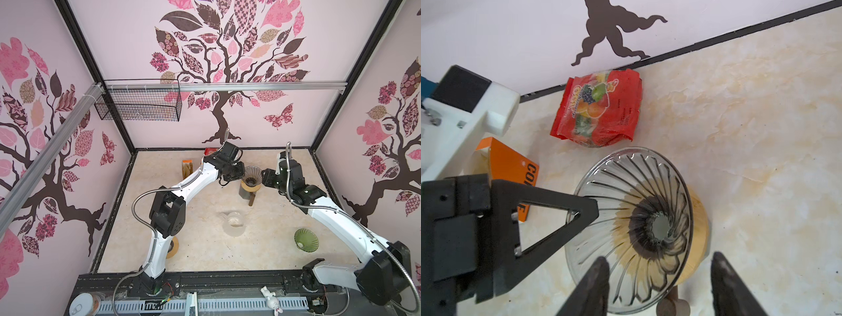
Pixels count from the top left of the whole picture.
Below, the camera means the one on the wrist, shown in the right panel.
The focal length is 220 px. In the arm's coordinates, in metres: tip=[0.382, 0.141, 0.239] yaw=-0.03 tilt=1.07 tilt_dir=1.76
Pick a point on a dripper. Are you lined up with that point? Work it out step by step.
Dripper: at (631, 225)
Where the gripper would land, going straight down: (689, 272)
Error right in the image ≈ -0.066 m
Error up in the image ≈ 0.041 m
Image right, in the arm's axes = (cos(yaw), sin(yaw)) = (cos(-0.03), sin(-0.03)) = (1.000, -0.030)
Image up, in the arm's axes = (-sin(yaw), cos(yaw)) = (0.030, 1.000)
Move = error right × image right + error up × image up = -0.066 × (1.000, -0.030) + 0.041 × (0.030, 1.000) = (-0.065, 0.043) m
Target = tip + move = (0.382, 0.141) + (-0.065, 0.043) = (0.317, 0.184) m
Distance to move = √((-0.065)² + 0.043²) = 0.078 m
Lined up (within 0.02 m)? 0.078 ≥ 0.02, so no
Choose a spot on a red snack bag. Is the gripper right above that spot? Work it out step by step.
Red snack bag: at (600, 108)
Where the gripper would land, going straight down: (689, 272)
Error right in the image ≈ -0.177 m
Error up in the image ≈ 0.263 m
Image right, in the arm's axes = (cos(yaw), sin(yaw)) = (cos(-0.03), sin(-0.03)) = (1.000, -0.030)
Image up, in the arm's axes = (-sin(yaw), cos(yaw)) = (0.030, 1.000)
Move = error right × image right + error up × image up = -0.177 × (1.000, -0.030) + 0.263 × (0.030, 1.000) = (-0.169, 0.268) m
Target = tip + move = (0.382, 0.141) + (-0.169, 0.268) = (0.213, 0.409) m
Distance to move = √((-0.169)² + 0.268²) = 0.317 m
Lined up (within 0.02 m)? 0.317 ≥ 0.02, so no
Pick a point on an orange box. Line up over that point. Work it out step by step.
Orange box: at (511, 171)
Where the gripper would land, going straight down: (689, 272)
Error right in the image ≈ -0.343 m
Error up in the image ≈ 0.165 m
Image right, in the arm's axes = (cos(yaw), sin(yaw)) = (cos(-0.03), sin(-0.03)) = (1.000, -0.030)
Image up, in the arm's axes = (-sin(yaw), cos(yaw)) = (0.030, 1.000)
Move = error right × image right + error up × image up = -0.343 × (1.000, -0.030) + 0.165 × (0.030, 1.000) = (-0.338, 0.175) m
Target = tip + move = (0.382, 0.141) + (-0.338, 0.175) = (0.044, 0.316) m
Distance to move = √((-0.338)² + 0.175²) = 0.381 m
Lined up before the move (within 0.02 m)? 0.381 ≥ 0.02, so no
